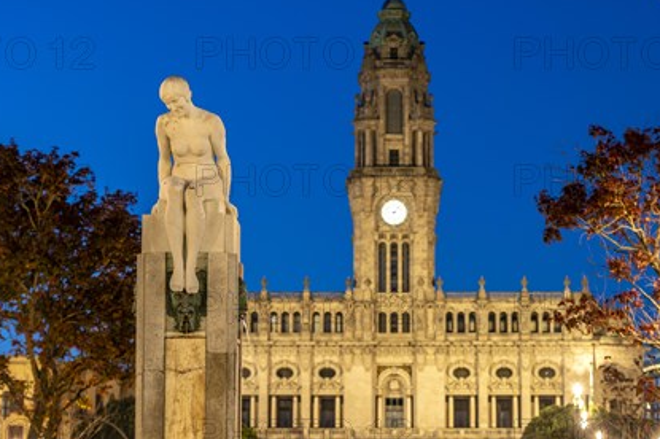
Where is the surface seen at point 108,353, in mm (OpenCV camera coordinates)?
(-5175, 3146, 38780)

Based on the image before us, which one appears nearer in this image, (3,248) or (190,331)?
(190,331)

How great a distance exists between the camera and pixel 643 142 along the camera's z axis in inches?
1326

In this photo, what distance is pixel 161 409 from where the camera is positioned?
19.7 metres

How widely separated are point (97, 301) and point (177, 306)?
19.5 meters

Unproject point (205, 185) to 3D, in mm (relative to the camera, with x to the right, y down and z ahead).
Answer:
(-1514, -417, 20210)

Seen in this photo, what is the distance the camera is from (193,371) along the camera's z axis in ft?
64.4

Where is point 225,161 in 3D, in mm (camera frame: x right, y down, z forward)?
(-1302, -720, 20536)

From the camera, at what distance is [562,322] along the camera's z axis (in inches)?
1375

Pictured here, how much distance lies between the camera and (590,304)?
34552mm

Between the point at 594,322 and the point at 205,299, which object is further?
the point at 594,322

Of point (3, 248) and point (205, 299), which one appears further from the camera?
point (3, 248)

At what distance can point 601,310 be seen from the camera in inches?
1337

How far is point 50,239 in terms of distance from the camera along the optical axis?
127ft

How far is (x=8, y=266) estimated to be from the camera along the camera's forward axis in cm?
3825

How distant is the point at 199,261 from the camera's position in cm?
1993

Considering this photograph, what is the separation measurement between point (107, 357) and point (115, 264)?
2266mm

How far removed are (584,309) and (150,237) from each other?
1649 centimetres

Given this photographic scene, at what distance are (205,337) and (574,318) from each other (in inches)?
679

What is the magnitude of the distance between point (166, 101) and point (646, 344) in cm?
1618

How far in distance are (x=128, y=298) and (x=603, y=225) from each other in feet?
38.4
